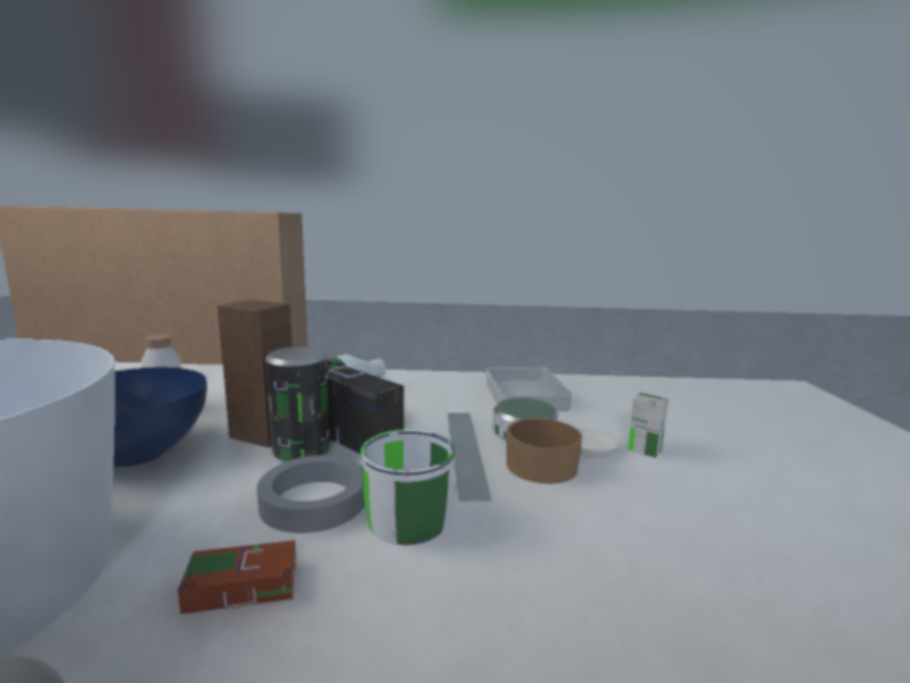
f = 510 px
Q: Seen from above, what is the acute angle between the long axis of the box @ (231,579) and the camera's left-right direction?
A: 13 deg.
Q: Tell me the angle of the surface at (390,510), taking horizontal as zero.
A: 86 deg.
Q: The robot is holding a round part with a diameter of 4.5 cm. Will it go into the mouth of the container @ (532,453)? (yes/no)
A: Yes.
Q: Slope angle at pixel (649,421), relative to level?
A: 90 deg.
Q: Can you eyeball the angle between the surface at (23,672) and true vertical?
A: 54 deg.
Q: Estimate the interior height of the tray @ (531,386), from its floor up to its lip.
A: 2.4 cm.
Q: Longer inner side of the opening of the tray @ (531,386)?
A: 13.6 cm.
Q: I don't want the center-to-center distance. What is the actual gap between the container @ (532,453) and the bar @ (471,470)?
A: 2.8 cm.
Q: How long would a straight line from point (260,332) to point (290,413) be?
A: 10.0 cm.
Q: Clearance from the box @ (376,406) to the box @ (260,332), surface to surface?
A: 1.8 cm.
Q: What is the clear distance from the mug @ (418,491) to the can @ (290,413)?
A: 11.8 cm.
